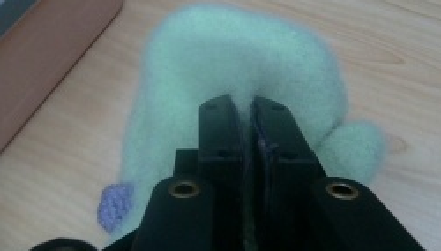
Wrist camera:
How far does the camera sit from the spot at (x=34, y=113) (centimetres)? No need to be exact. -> 26 centimetres
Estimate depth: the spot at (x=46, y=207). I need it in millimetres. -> 230 millimetres
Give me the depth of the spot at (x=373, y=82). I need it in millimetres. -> 263 millimetres
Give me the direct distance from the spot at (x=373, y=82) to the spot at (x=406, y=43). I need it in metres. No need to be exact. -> 0.04 metres
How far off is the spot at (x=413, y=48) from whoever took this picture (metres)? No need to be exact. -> 0.28 metres
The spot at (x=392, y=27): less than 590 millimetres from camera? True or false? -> true
